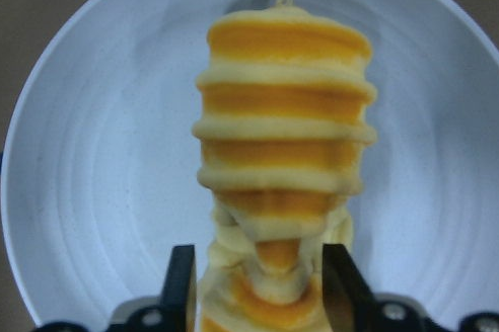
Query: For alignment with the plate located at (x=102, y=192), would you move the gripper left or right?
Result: left
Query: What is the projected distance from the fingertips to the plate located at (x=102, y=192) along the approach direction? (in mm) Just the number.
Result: 42
